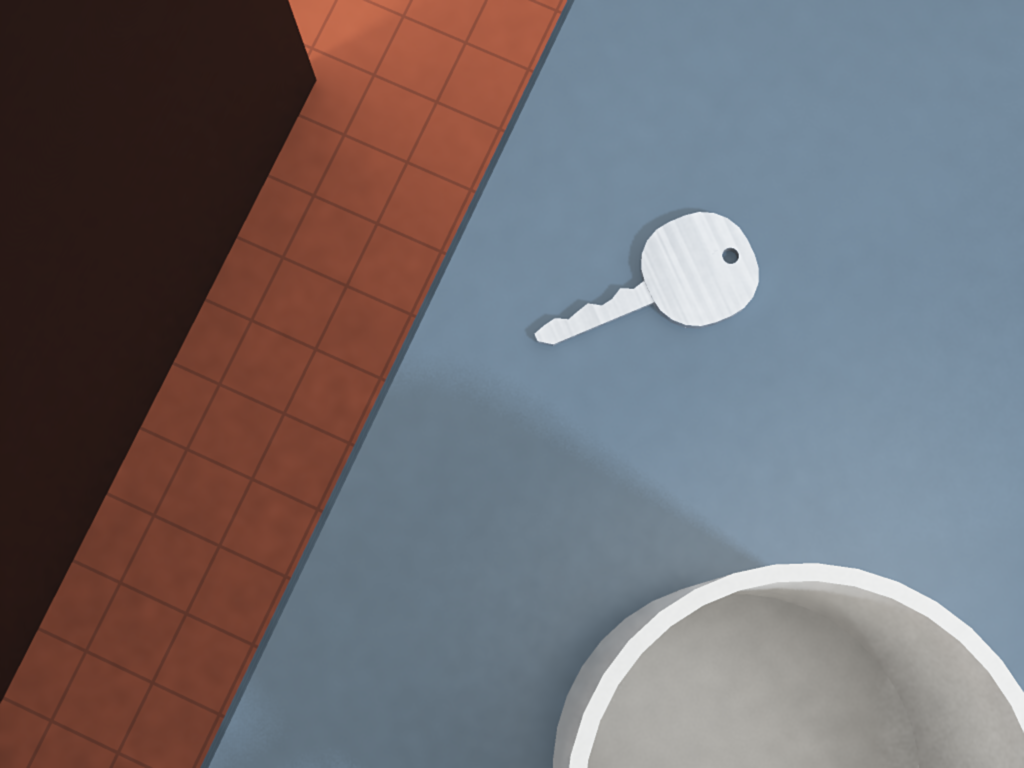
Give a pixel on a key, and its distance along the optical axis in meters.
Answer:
(677, 279), 0.325 meters

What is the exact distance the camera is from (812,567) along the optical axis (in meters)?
0.24

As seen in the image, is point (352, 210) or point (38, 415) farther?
point (352, 210)

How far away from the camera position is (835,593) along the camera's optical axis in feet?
0.86

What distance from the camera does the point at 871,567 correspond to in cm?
31.6

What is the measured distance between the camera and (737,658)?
0.31 meters

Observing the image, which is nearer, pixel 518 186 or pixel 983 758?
pixel 983 758

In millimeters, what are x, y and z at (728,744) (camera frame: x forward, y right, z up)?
(305, 47, -79)

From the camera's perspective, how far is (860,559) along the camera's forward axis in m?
0.32

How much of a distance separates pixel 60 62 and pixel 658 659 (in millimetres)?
513

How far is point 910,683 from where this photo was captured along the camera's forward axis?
0.29 metres

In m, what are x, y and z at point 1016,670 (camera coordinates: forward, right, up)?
(0.312, 0.113, -0.064)

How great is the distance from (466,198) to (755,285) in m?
0.78

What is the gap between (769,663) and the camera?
308 millimetres

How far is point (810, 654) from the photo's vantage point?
30.9 centimetres

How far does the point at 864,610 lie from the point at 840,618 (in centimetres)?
2.9

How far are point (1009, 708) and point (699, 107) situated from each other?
0.16m

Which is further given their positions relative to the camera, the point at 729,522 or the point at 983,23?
the point at 983,23
